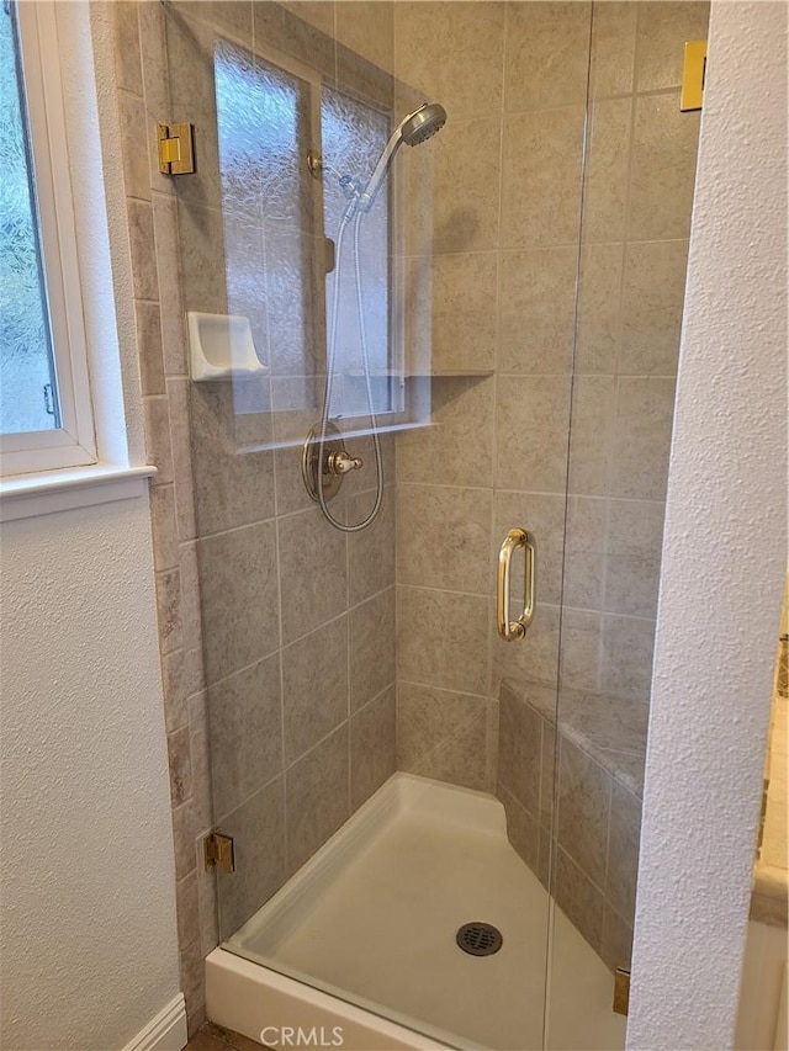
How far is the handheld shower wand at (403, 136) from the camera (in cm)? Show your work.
Edges: (443, 107), (358, 201)
Real size ≈ 30.5 cm
Size in the image = √((443 - 358)² + (201 - 107)²) = 127 px
Focal length ≈ 750 px
Distance = focal length × real size / size in the image = 750 × 30.5 / 127 = 180.1 cm
